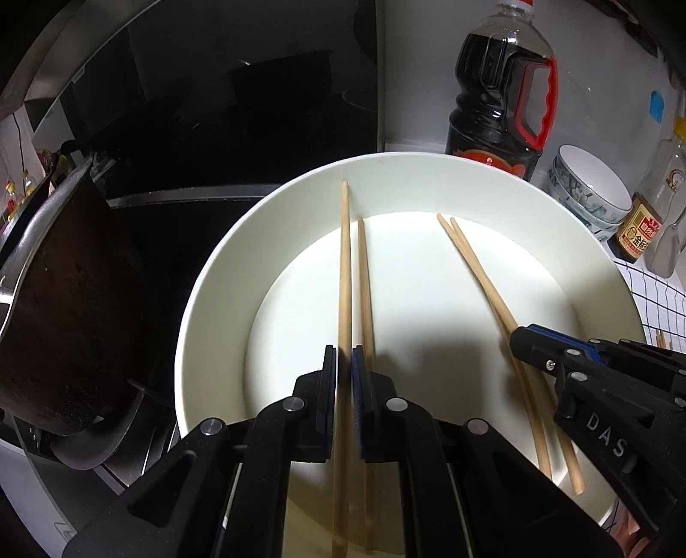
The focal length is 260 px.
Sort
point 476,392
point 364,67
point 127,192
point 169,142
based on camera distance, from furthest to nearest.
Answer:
point 127,192, point 169,142, point 364,67, point 476,392

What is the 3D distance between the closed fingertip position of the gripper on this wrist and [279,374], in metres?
0.048

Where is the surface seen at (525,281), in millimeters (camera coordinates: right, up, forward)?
(151, 5, 181)

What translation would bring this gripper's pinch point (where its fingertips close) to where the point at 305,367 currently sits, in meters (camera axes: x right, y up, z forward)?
(-0.023, -0.014, 0.024)

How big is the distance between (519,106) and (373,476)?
293 mm

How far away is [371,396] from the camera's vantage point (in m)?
0.085

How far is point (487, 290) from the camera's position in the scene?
17.4 cm

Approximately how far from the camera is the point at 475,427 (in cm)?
6.4

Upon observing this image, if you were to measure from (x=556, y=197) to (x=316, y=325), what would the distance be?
0.289 m

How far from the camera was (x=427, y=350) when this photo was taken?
156mm

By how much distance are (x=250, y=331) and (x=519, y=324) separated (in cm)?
19.2

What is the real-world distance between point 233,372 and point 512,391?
0.175m

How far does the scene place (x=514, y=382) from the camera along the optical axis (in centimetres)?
13.8

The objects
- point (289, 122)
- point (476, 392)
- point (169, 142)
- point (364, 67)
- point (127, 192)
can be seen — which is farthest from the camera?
point (127, 192)

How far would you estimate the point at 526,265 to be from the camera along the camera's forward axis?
0.189 meters

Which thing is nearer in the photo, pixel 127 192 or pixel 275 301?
pixel 275 301

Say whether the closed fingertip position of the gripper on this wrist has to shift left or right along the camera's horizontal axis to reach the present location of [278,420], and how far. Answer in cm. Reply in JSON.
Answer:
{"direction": "left", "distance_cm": 1.9}

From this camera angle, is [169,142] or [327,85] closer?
[327,85]

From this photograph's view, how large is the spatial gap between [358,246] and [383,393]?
13.4 cm

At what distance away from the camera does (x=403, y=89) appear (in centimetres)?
24.3

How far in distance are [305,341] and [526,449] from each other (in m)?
0.162

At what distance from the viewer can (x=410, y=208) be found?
222 mm

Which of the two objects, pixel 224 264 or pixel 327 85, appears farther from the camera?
pixel 327 85

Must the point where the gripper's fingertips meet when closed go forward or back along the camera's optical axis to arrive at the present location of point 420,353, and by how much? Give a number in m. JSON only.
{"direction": "forward", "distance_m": 0.025}

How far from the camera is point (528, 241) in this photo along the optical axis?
0.191 metres

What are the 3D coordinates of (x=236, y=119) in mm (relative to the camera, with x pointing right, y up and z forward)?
(-118, 184, 231)

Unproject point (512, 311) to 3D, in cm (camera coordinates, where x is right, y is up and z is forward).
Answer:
(12.6, -1.8, 16.7)
